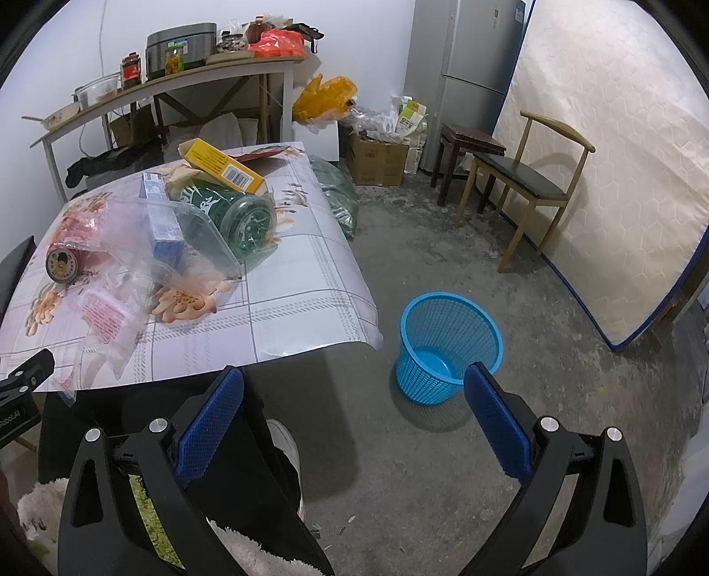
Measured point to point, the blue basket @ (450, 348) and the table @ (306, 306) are 24 in apart.
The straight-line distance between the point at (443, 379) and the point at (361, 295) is 12 in.
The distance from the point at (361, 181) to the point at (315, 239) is 52 in.
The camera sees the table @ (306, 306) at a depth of 10 in.
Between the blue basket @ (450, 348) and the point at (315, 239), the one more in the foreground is the point at (315, 239).
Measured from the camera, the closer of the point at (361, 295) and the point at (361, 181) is the point at (361, 295).
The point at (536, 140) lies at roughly 43 in from the camera.
